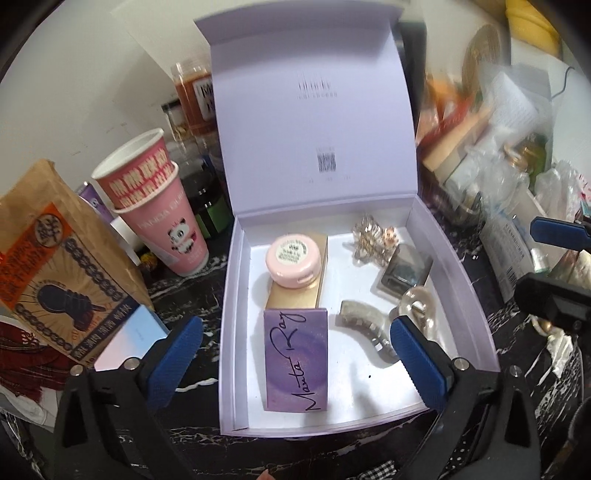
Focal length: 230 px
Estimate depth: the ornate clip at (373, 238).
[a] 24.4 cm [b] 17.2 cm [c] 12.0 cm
a
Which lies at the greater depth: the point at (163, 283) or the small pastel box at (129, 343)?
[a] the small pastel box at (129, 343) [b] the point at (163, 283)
b
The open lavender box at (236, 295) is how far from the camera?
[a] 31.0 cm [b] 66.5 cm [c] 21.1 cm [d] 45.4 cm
c
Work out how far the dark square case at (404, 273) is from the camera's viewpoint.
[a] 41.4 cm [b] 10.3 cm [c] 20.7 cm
c
